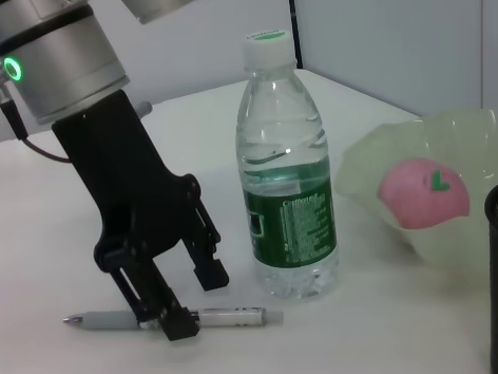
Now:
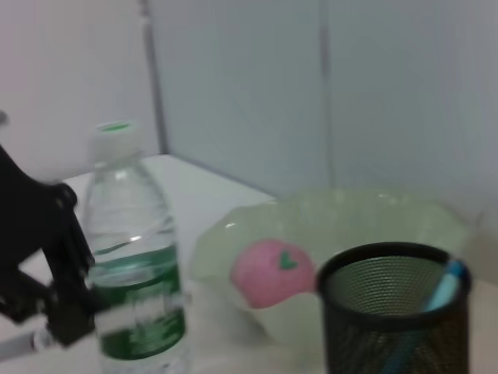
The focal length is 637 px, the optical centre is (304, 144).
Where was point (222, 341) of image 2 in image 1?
[368, 257]
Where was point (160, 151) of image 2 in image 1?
[297, 65]
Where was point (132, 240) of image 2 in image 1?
[285, 152]
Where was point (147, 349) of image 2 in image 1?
[300, 258]
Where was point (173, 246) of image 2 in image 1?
[326, 160]
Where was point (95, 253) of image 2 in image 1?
[250, 162]
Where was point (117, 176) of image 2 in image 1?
[272, 87]
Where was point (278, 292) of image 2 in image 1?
[429, 213]
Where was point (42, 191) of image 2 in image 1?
moved
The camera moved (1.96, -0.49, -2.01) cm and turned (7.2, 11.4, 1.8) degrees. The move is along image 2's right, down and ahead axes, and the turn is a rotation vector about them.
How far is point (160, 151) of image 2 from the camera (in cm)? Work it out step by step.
Match in image 1: (297, 65)
Lens distortion: small
With the camera's turn undone = (297, 65) rotated by (-7.2, -11.4, -1.8) degrees = (167, 147)
Shift in x = 167 - 160 = 7 px, too small to triangulate
Estimated depth ~ 99.4 cm
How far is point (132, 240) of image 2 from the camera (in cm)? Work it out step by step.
Match in image 1: (285, 152)
Lens distortion: small
With the camera's turn undone = (285, 152) rotated by (-7.2, -11.4, -1.8) degrees = (156, 237)
Shift in x = 156 - 132 = 24 px
Pixels from centre = 156 - 304 = -148 px
Depth = (focal length * move right - pixels from centre * move ahead) / shift = (637 * 1.96 - (-148) * (-2.01)) / 24 = (1248.52 - 297.48) / 24 = 951.04 / 24 = 39.6 cm
